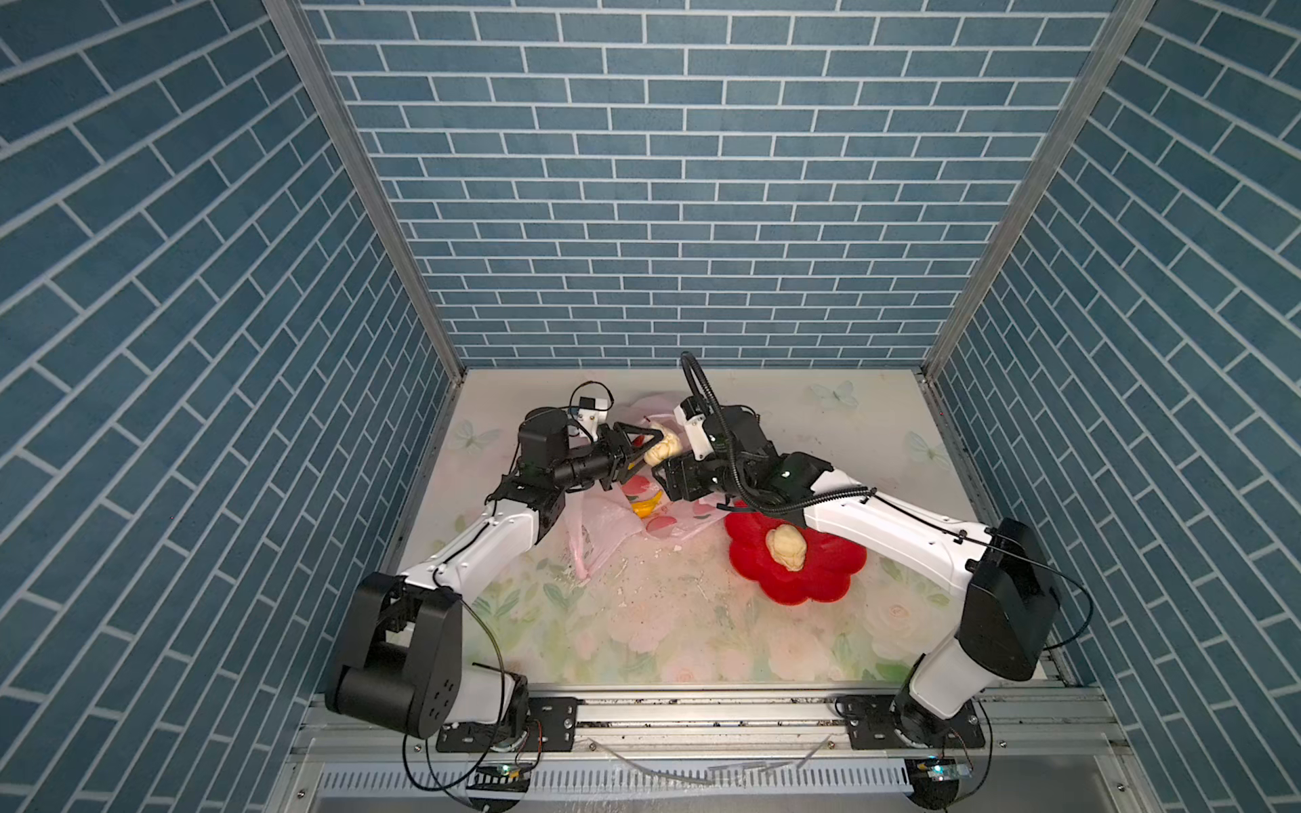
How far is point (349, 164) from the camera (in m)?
0.856
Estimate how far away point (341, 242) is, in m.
0.852
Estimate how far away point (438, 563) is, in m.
0.490
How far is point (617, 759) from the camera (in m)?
0.725
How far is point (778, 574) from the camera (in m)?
0.901
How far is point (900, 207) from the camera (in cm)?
95.9
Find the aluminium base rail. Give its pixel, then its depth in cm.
(576, 752), 73.1 cm
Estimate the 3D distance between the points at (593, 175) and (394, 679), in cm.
81.8
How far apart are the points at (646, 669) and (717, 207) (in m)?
0.824
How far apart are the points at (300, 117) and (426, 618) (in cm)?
80.0
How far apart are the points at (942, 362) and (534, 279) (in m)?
0.994
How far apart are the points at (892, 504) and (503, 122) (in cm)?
83.8
